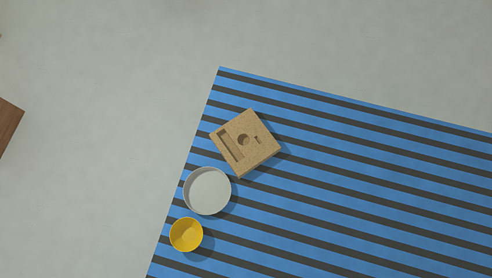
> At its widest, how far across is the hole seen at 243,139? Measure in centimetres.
3.6
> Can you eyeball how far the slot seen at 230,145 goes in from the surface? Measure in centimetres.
1.6
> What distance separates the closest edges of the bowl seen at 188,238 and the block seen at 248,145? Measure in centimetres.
16.1
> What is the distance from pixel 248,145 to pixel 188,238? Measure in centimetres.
30.6
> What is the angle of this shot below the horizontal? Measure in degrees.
72
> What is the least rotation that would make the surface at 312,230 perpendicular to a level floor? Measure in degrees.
90
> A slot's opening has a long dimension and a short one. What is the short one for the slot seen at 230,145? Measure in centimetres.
2.8
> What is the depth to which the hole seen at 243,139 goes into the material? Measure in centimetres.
1.9
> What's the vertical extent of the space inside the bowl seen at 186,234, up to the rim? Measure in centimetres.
3.6
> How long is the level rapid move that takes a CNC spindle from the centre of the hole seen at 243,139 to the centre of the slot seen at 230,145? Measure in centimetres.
4.2
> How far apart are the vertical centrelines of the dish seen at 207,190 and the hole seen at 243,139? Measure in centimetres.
17.7
